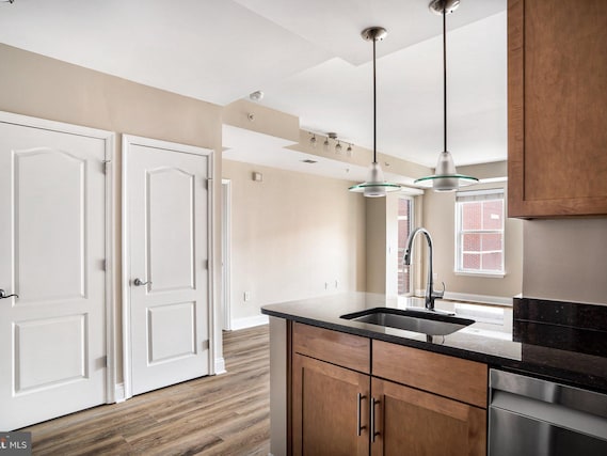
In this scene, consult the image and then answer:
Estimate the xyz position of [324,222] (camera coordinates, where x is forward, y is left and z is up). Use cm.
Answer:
(654, -37, 9)

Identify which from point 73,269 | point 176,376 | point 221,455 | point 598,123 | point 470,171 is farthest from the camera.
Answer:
point 470,171

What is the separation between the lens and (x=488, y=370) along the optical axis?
125 centimetres

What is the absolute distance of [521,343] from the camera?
1358 mm

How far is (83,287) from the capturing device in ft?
9.05

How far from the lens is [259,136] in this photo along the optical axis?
4029mm

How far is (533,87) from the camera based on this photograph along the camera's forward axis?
1473 millimetres

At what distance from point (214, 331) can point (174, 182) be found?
1414 mm

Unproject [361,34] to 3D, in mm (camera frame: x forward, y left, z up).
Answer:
(2143, -325, 1093)

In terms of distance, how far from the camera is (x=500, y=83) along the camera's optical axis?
3381 mm

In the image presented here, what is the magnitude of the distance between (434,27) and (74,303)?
116 inches

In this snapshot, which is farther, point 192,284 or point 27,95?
point 192,284

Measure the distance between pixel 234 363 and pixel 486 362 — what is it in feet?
9.80

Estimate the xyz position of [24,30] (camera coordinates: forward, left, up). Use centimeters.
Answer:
(227, 170, 120)

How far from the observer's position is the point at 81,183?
2.75m

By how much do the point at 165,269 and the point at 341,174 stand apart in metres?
3.86

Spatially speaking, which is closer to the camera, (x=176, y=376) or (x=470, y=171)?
(x=176, y=376)

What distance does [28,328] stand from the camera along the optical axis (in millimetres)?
2497

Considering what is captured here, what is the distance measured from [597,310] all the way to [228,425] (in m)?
2.22

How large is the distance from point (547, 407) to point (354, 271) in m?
6.03

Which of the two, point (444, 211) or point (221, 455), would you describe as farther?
point (444, 211)

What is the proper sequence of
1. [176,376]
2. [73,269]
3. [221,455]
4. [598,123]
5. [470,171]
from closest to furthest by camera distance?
[598,123]
[221,455]
[73,269]
[176,376]
[470,171]

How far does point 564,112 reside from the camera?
4.62ft
